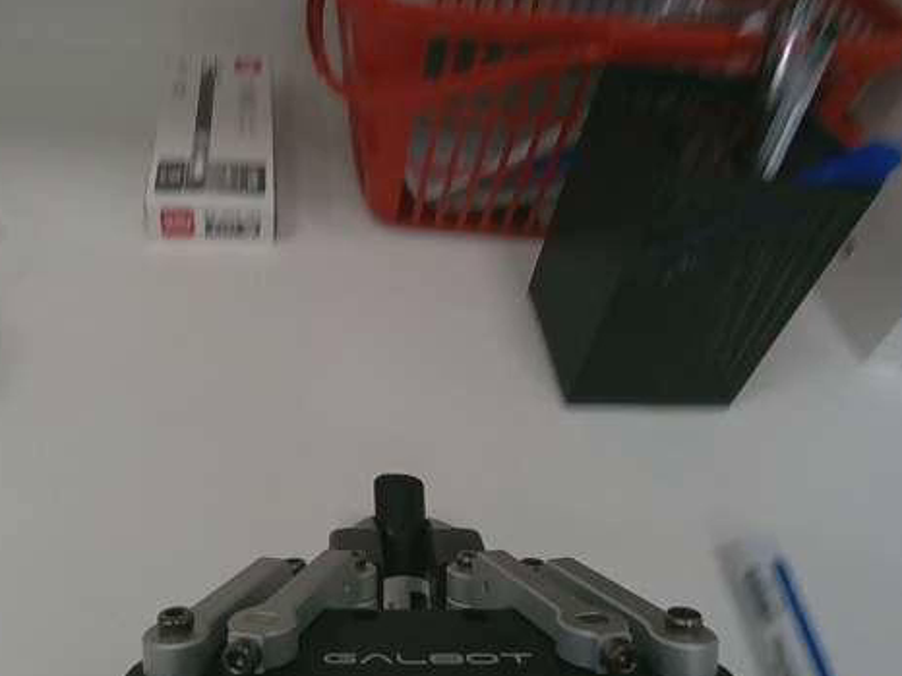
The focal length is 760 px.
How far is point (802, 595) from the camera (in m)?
0.248
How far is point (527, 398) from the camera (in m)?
0.292
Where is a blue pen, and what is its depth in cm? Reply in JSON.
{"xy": [839, 161], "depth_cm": 23.7}
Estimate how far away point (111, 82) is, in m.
0.406
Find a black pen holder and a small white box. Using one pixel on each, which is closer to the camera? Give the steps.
Black pen holder: at (705, 268), depth ≈ 25.3 cm
Small white box: at (211, 152), depth ≈ 34.9 cm
Compare the depths: 25.3 < 34.9
Closer: black pen holder
